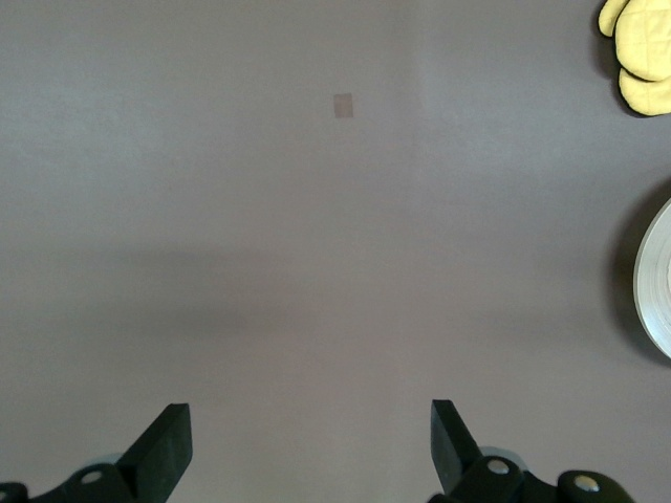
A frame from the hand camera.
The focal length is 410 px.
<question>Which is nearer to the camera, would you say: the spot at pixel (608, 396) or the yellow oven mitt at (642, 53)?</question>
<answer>The yellow oven mitt at (642, 53), I think.</answer>
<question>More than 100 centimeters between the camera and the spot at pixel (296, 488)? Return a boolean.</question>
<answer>false</answer>
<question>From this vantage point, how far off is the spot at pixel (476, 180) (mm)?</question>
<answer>It's 537 millimeters away.</answer>
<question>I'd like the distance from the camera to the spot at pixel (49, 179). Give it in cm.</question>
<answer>Maybe 53.5 centimeters.</answer>
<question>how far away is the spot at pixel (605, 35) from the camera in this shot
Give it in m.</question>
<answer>The depth is 0.498 meters.</answer>
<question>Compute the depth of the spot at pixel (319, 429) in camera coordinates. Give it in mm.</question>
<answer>600 millimeters or so.</answer>
